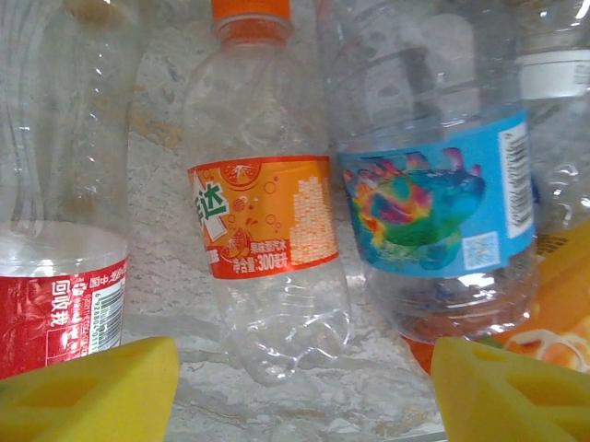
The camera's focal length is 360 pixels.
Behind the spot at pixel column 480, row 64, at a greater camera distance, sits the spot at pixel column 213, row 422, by 8.7 centimeters.
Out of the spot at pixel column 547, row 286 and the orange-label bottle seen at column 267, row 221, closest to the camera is the orange-label bottle seen at column 267, row 221.
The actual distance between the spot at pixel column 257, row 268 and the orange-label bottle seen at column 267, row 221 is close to 1.7 centimeters.
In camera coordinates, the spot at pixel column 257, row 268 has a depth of 12.5 centimeters.
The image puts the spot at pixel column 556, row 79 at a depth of 13.7 centimeters.
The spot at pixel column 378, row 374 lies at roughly 21.5 centimeters from the camera.
